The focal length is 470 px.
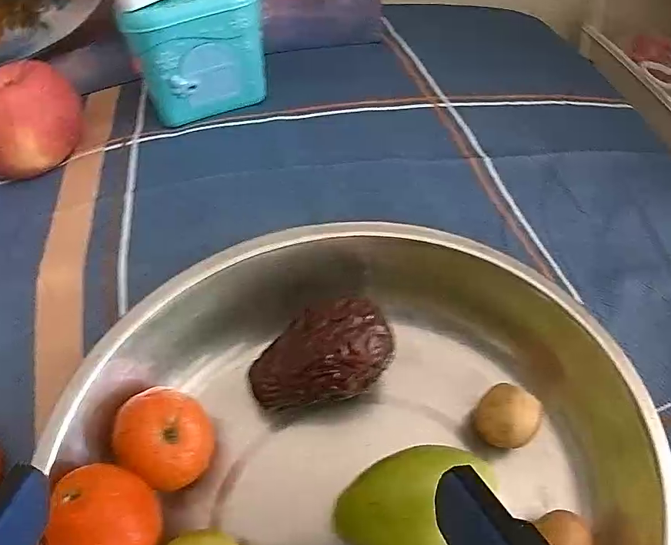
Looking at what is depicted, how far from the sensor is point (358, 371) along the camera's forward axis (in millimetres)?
160

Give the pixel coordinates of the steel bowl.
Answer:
(650, 462)

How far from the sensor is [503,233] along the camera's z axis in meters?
0.227

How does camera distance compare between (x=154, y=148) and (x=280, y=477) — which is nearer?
(x=280, y=477)

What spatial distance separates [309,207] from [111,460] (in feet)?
0.472

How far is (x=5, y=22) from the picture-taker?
0.246 m

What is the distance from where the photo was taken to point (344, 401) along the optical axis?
0.176 m

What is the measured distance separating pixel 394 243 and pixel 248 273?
5.8 centimetres

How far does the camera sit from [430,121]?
0.279 metres

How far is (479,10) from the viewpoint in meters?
0.403

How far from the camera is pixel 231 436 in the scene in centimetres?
16.5

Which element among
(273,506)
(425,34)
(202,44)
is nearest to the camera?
(273,506)

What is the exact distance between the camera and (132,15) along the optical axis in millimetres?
212

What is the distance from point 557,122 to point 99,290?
30.3 cm

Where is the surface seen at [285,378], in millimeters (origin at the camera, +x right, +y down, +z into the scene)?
(-17, 37, 161)

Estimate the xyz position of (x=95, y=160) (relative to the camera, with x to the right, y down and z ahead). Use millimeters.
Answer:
(-140, -72, 252)

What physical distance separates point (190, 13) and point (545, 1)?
0.381 m

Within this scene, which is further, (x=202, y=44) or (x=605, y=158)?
(x=605, y=158)
